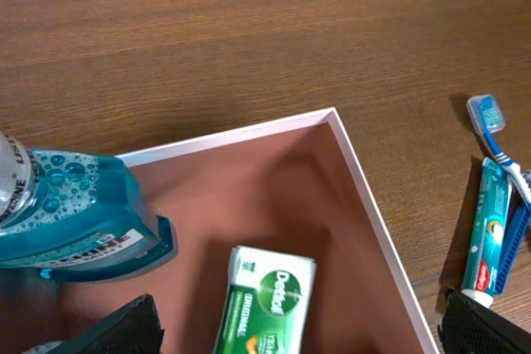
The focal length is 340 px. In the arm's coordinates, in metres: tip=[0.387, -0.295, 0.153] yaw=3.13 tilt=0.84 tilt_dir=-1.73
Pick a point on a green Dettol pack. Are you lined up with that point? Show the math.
Green Dettol pack: at (266, 316)
Where the gripper would land if lowered vertically: (268, 317)
Offset right in the picture ≈ -0.002 m
Offset up in the picture ≈ 0.001 m
Picture right, in the arm's axes = (cos(yaw), sin(yaw)) = (cos(3.13), sin(3.13)) = (-1.000, 0.012)
Picture up, in the arm's axes = (-sin(yaw), cos(yaw)) = (-0.012, -1.000)
Move = offset right · picture right + offset up · picture up = -0.002 · (-1.000, 0.012) + 0.001 · (-0.012, -1.000) = (0.002, -0.001) m
Target = tip + move = (0.387, -0.295) + (0.002, -0.001) = (0.389, -0.296) m
Length of the move = √(0.002² + (-0.001)²) = 0.002 m
Lined up (within 0.02 m)? 0.002 < 0.02, so yes
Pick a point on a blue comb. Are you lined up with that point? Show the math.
Blue comb: at (509, 254)
Where the gripper would land if lowered vertically: (268, 317)
Offset right in the picture ≈ 0.197 m
Offset up in the picture ≈ 0.052 m
Picture right, in the arm's axes = (cos(yaw), sin(yaw)) = (cos(3.13), sin(3.13)) = (-1.000, 0.012)
Picture up, in the arm's axes = (-sin(yaw), cos(yaw)) = (-0.012, -1.000)
Move = offset right · picture right + offset up · picture up = 0.197 · (-1.000, 0.012) + 0.052 · (-0.012, -1.000) = (-0.198, -0.050) m
Target = tip + move = (0.387, -0.295) + (-0.198, -0.050) = (0.189, -0.345) m
Length of the move = √((-0.198)² + (-0.050)²) = 0.204 m
Lined up (within 0.02 m)? 0.204 ≥ 0.02, so no
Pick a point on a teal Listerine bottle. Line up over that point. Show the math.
Teal Listerine bottle: at (60, 216)
Where the gripper would land if lowered vertically: (268, 317)
Offset right in the picture ≈ -0.081 m
Offset up in the picture ≈ 0.031 m
Picture right, in the arm's axes = (cos(yaw), sin(yaw)) = (cos(3.13), sin(3.13)) = (-1.000, 0.012)
Picture up, in the arm's axes = (-sin(yaw), cos(yaw)) = (-0.012, -1.000)
Move = offset right · picture right + offset up · picture up = -0.081 · (-1.000, 0.012) + 0.031 · (-0.012, -1.000) = (0.081, -0.032) m
Target = tip + move = (0.387, -0.295) + (0.081, -0.032) = (0.468, -0.327) m
Length of the move = √(0.081² + (-0.032)²) = 0.087 m
Lined up to begin with (within 0.02 m)? 0.087 ≥ 0.02, so no
